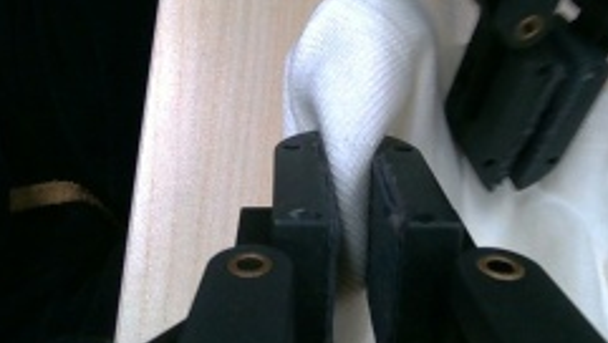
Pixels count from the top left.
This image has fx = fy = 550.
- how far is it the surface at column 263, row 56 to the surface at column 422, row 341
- 11 centimeters
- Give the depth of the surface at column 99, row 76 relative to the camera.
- 27 centimeters
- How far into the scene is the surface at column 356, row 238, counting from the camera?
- 10 centimeters
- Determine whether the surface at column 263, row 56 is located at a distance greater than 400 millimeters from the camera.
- No
